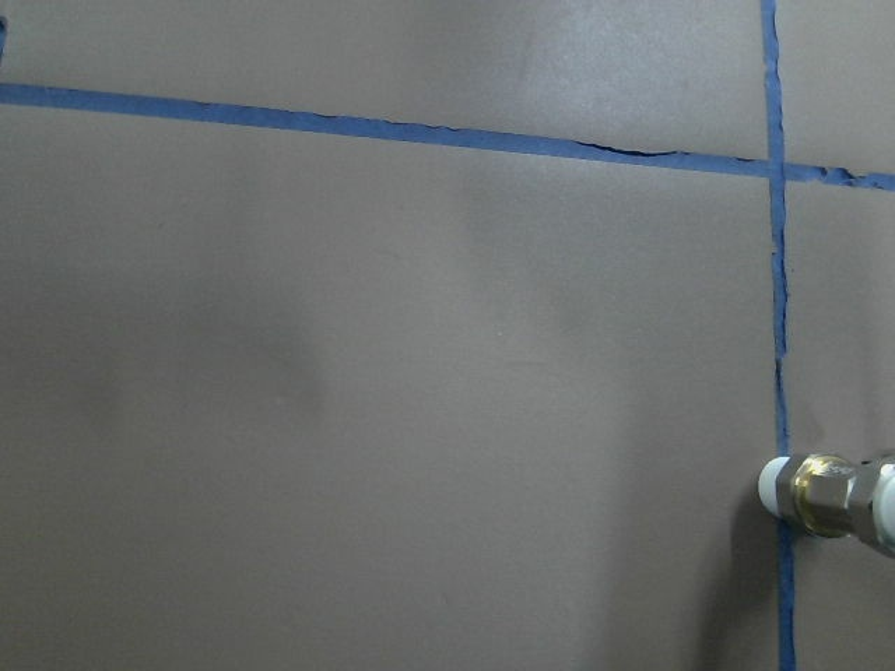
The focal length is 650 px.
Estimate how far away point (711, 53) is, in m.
0.36
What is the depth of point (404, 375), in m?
0.32
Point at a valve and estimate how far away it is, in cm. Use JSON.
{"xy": [831, 496], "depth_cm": 28.9}
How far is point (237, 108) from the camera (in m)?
0.32
